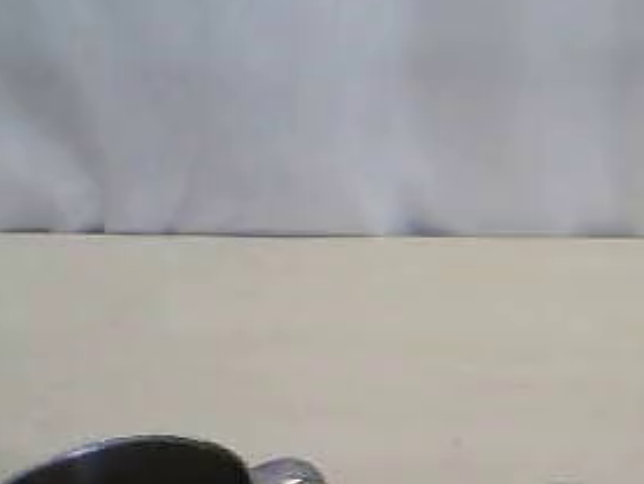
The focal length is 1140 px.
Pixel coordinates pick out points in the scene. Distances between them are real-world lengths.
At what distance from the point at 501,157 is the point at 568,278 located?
89mm

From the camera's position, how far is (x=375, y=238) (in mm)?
726

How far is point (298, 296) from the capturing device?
0.654 m

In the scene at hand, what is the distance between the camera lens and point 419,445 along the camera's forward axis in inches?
19.94

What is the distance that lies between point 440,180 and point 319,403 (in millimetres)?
208

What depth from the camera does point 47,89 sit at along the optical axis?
724 mm

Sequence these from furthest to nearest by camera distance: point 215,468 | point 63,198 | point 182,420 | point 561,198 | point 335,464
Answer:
point 63,198 → point 561,198 → point 182,420 → point 335,464 → point 215,468

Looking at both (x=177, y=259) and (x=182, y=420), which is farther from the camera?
(x=177, y=259)

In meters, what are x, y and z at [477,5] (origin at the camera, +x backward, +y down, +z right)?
(-0.652, -0.133, 0.088)

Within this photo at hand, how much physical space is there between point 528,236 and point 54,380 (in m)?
0.295

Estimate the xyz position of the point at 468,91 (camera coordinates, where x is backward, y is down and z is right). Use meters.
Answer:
(-0.676, -0.088, 0.086)

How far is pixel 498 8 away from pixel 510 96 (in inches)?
2.07

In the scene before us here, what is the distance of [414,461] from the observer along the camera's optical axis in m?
0.495

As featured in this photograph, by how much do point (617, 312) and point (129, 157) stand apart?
12.48 inches

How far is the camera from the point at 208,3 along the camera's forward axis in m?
0.679

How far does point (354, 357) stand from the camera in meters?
0.585

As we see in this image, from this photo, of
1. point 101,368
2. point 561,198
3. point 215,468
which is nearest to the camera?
point 215,468

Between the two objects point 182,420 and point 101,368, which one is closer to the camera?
point 182,420

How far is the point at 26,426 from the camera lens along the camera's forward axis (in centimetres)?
55.1

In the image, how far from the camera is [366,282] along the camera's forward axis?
2.188 feet

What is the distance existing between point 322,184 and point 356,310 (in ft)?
0.372

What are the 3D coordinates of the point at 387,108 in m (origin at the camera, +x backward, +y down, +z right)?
(-0.689, -0.080, 0.039)
